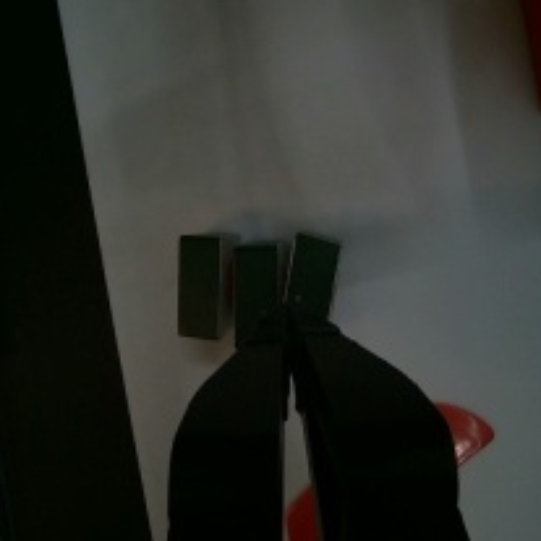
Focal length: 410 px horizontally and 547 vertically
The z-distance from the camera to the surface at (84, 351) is 9.9 in.
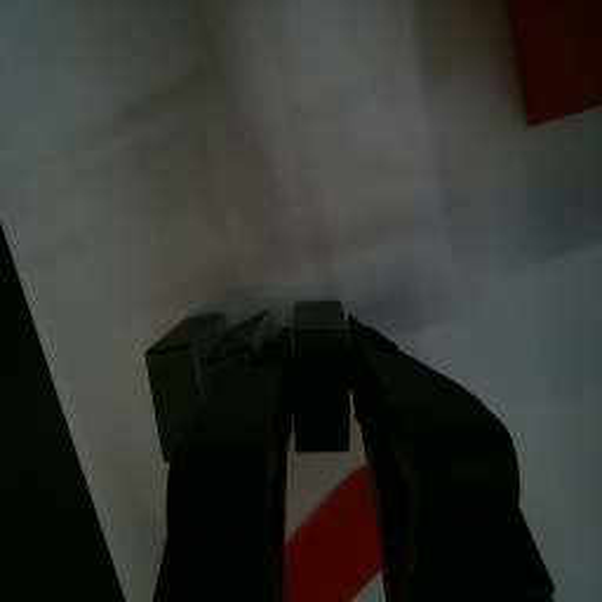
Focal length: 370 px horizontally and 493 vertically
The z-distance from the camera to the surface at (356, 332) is 5.3 in.
